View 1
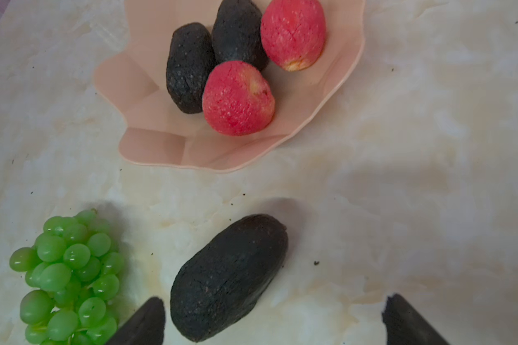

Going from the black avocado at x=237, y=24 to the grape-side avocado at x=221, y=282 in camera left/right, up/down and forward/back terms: 0.3 cm left, 17.7 cm down and 5.9 cm back.
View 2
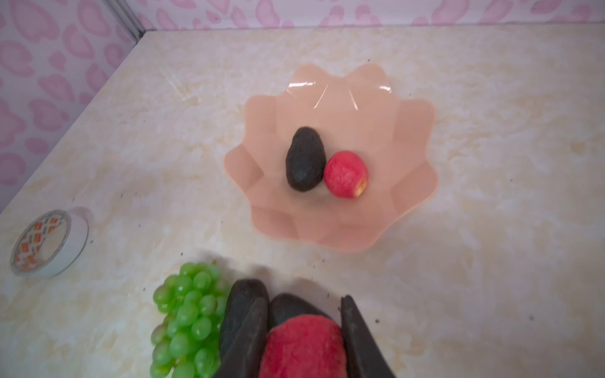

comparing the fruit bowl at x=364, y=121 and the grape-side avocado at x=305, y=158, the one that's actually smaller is the grape-side avocado.
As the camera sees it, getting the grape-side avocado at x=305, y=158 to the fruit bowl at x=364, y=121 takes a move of 8.6 cm right, 5.7 cm up and 4.9 cm forward.
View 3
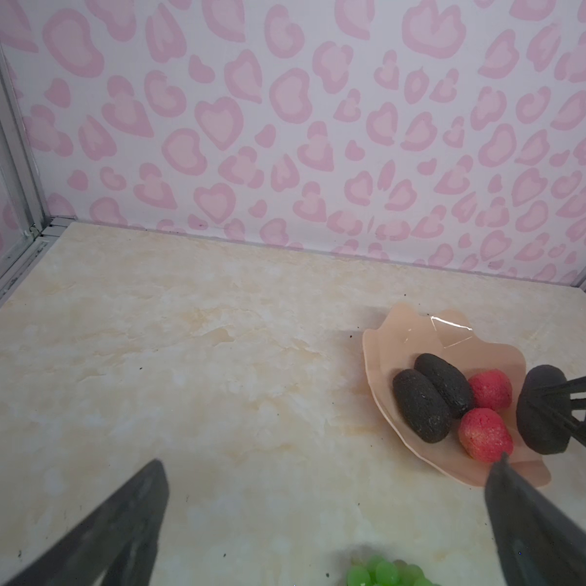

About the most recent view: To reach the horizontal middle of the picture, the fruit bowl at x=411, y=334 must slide left.
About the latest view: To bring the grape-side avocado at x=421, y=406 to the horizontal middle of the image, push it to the left.
